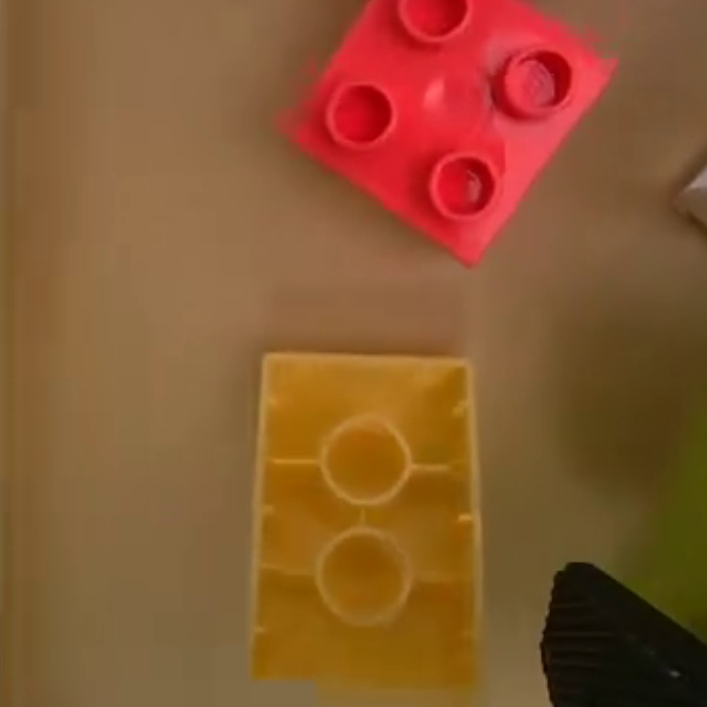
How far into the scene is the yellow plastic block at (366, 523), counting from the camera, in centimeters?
12 cm
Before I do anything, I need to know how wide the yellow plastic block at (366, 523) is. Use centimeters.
3 cm
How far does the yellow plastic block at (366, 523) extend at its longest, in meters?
0.05 m
